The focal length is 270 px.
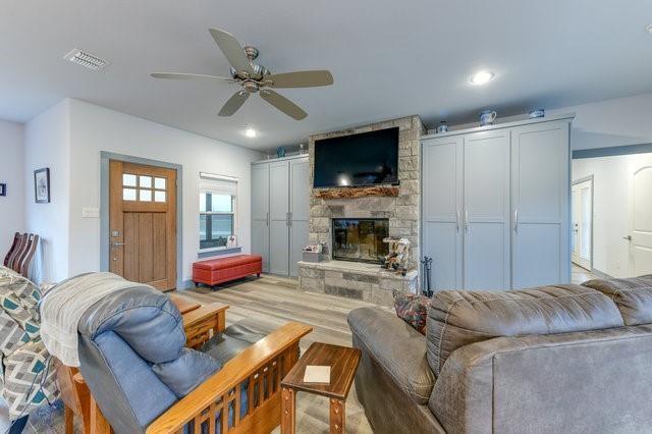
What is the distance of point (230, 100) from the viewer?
2.40m

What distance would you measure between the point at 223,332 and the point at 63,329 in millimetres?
1042

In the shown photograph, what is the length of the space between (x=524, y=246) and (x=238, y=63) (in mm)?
3732

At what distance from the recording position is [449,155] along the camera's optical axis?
12.4ft

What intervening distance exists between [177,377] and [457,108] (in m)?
3.98

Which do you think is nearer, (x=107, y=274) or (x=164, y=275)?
(x=107, y=274)

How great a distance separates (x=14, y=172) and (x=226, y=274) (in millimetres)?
3378

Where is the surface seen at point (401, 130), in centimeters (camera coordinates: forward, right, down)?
(391, 110, -125)

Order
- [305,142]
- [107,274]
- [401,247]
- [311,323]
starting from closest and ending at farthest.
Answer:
[107,274]
[311,323]
[401,247]
[305,142]

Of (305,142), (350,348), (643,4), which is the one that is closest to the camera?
(350,348)

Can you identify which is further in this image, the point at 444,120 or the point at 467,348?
the point at 444,120

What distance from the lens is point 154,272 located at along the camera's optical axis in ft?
13.5

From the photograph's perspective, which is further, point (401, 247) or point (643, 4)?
point (401, 247)

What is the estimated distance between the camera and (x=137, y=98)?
10.6 feet

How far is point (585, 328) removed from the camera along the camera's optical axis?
93 cm

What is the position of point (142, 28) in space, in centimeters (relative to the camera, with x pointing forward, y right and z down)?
(202, -137, -141)

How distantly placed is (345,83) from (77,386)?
3.06 m

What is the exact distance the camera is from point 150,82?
2.83 meters

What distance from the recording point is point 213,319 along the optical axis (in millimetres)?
2039

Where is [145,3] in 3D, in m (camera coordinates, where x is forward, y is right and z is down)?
(1.78, -1.19, -1.41)

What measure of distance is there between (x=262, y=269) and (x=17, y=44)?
13.9ft

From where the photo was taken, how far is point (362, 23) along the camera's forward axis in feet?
6.52

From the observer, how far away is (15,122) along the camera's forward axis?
400 cm
